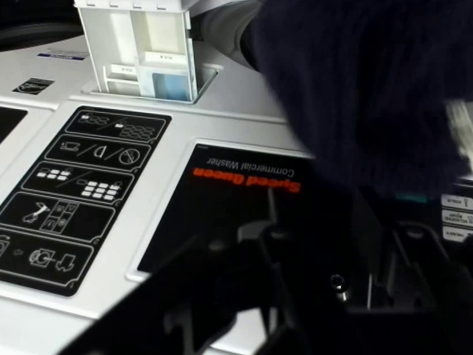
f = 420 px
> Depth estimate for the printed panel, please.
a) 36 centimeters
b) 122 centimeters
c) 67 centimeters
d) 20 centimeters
a
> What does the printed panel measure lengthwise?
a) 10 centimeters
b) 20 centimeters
b
